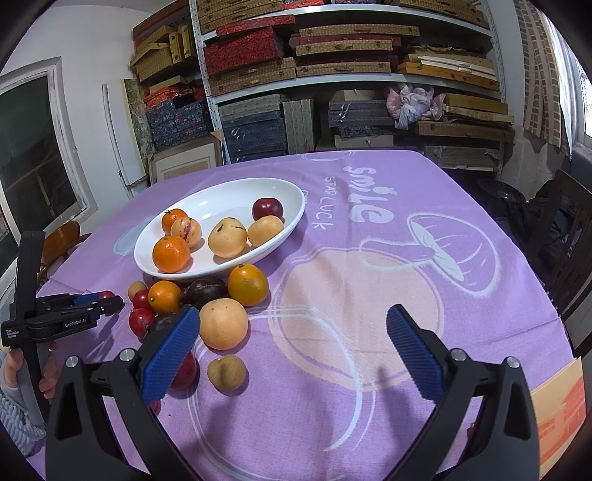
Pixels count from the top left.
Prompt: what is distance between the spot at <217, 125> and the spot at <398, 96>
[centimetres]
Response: 111.9

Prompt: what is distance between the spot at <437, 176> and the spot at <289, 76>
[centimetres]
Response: 105.2

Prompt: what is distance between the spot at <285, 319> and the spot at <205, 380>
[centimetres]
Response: 8.7

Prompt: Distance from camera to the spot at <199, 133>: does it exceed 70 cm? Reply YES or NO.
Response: YES.

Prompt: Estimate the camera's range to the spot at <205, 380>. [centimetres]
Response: 14.8

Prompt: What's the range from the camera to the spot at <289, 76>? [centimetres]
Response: 101.5

